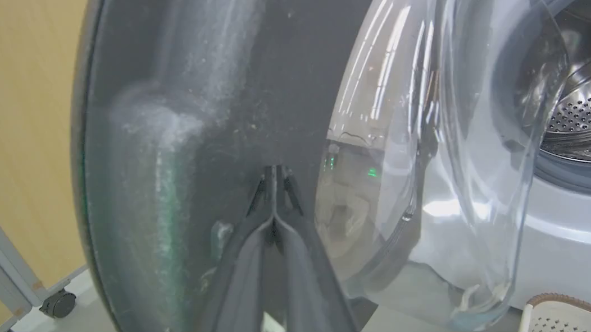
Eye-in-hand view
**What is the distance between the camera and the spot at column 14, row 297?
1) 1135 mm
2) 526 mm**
2

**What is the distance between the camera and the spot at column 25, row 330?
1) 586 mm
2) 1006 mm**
1

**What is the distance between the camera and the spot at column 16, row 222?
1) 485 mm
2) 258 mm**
1

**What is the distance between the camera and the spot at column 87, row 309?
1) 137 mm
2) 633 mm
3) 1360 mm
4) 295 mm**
2

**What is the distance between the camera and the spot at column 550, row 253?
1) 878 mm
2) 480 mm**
2

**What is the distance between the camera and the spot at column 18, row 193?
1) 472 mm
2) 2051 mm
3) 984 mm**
1

